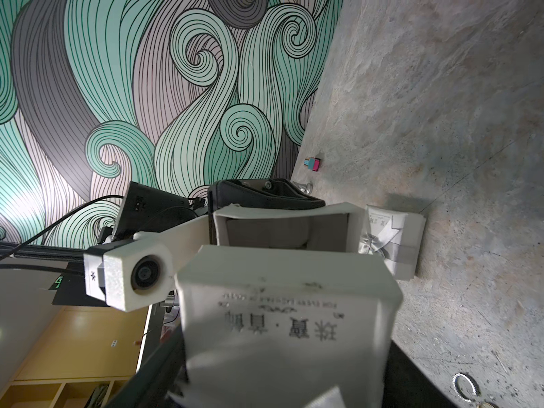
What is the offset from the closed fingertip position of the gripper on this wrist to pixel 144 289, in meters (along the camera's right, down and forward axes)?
(-0.078, -0.002, 0.044)

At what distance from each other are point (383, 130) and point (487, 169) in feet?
0.557

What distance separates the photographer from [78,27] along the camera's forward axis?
0.543 m

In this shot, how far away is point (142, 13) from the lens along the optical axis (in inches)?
21.98

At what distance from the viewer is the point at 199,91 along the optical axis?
659 mm

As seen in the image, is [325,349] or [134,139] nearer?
[325,349]

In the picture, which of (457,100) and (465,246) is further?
(457,100)

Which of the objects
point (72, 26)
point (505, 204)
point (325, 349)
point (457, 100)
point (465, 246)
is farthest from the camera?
point (72, 26)

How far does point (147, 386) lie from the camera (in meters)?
0.064

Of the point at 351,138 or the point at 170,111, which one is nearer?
the point at 351,138

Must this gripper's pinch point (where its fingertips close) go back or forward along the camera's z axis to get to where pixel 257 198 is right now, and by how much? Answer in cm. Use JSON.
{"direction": "forward", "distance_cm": 6.0}

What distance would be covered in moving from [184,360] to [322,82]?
2.232 feet

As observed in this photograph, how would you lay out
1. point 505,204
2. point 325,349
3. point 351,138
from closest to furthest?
1. point 325,349
2. point 505,204
3. point 351,138

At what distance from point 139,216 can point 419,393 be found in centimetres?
23.0

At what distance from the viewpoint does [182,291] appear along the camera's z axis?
71mm

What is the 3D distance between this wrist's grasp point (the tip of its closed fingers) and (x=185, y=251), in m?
0.102

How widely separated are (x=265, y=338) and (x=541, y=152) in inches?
10.43

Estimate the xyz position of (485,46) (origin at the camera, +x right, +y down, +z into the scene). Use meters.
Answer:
(0.228, -0.156, 0.240)

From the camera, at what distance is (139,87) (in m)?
0.624

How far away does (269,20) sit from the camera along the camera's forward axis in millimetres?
620

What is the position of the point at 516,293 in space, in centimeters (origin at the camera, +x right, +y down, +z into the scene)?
(20.3, 6.9, 18.8)

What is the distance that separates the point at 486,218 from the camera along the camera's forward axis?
0.216 m

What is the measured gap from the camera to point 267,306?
6.8 centimetres

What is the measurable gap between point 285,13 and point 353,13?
194mm

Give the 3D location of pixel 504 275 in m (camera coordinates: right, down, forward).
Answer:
(0.202, 0.058, 0.197)

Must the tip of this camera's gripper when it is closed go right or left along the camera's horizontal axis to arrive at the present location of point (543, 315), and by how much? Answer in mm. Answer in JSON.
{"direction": "right", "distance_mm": 205}

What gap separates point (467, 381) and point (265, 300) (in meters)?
0.264
